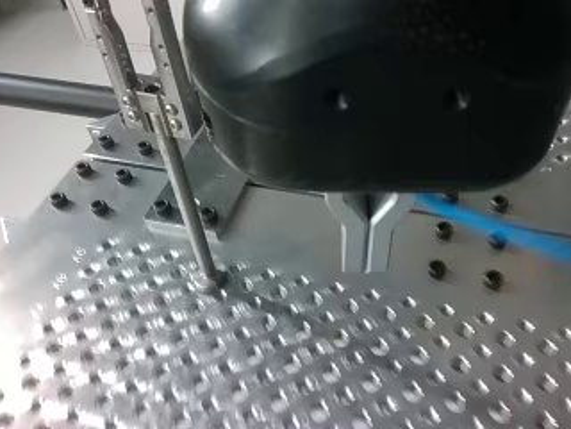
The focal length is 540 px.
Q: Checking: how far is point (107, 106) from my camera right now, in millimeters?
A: 497 millimeters
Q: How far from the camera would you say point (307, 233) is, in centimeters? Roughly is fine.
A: 32 centimeters
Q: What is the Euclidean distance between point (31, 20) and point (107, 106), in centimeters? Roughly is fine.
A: 186 centimeters
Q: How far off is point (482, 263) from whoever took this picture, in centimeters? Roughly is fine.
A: 30 centimeters
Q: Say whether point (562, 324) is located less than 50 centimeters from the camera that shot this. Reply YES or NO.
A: YES
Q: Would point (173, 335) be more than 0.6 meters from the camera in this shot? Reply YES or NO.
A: NO
